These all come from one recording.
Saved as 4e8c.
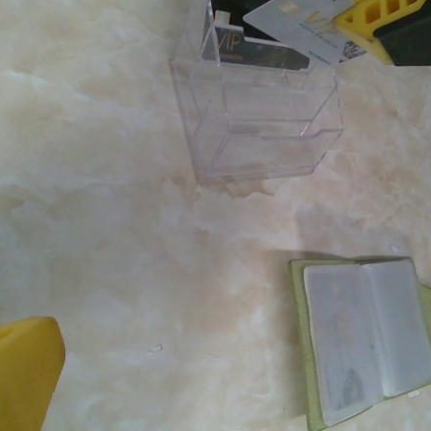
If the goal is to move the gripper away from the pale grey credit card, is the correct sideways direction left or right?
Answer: left
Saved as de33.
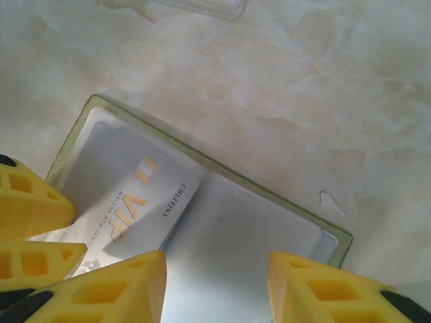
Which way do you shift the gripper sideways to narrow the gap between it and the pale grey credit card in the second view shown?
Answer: left
